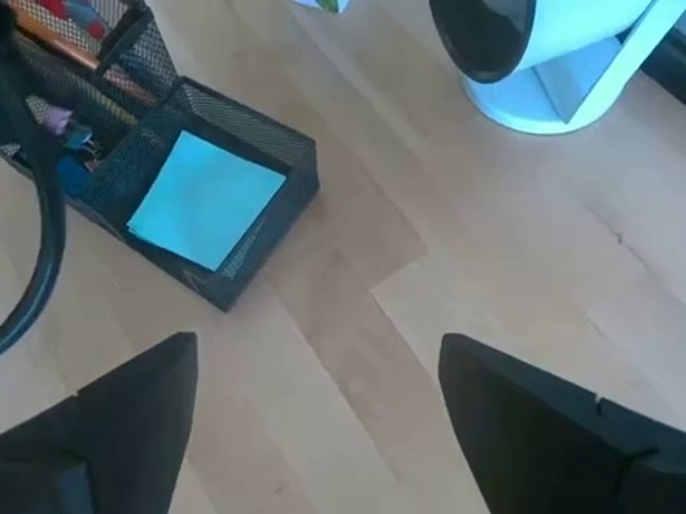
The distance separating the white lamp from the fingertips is 20.6 centimetres.
